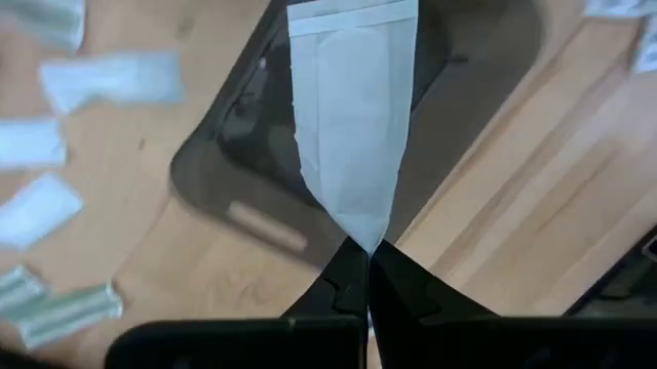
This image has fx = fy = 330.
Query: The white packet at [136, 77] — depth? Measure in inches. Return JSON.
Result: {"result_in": 8.9}
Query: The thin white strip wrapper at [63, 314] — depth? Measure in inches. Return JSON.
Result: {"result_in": 11.0}
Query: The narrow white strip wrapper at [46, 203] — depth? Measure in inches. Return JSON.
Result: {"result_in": 9.7}
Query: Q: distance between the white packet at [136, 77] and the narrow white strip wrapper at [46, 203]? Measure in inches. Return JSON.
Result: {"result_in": 4.7}
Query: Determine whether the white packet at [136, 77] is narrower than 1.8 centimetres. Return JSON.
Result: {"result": false}
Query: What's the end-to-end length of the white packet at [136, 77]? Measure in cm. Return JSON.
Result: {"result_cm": 8.9}
